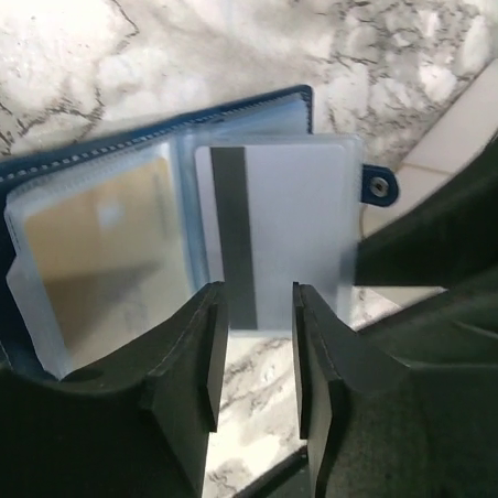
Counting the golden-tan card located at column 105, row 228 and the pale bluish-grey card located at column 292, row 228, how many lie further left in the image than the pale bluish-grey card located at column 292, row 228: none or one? one
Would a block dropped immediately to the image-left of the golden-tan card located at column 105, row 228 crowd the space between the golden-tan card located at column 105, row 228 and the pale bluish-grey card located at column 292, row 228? no
